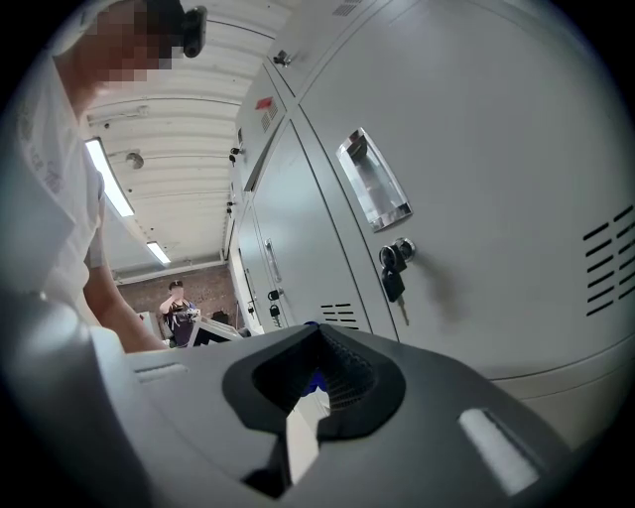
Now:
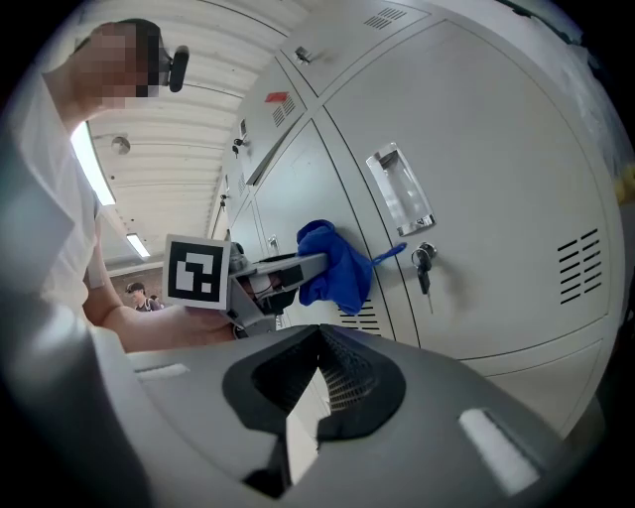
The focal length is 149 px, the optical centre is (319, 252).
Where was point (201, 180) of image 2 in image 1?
[214, 188]
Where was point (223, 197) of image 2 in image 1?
[230, 204]
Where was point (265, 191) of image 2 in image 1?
[260, 196]
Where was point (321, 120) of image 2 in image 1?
[298, 119]
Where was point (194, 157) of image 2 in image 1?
[207, 166]
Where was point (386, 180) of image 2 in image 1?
[355, 170]
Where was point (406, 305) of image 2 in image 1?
[386, 312]
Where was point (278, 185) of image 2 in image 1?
[268, 188]
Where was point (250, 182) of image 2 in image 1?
[248, 187]
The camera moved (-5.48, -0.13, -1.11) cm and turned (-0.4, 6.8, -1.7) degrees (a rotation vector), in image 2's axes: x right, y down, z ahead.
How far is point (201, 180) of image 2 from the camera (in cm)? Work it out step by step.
Match in image 1: (214, 188)
Lens distortion: too large to triangulate
Depth by eye ~ 181.9 cm
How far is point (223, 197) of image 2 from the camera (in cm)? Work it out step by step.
Match in image 1: (230, 204)
Lens distortion: too large to triangulate
Depth by eye ~ 57.4 cm
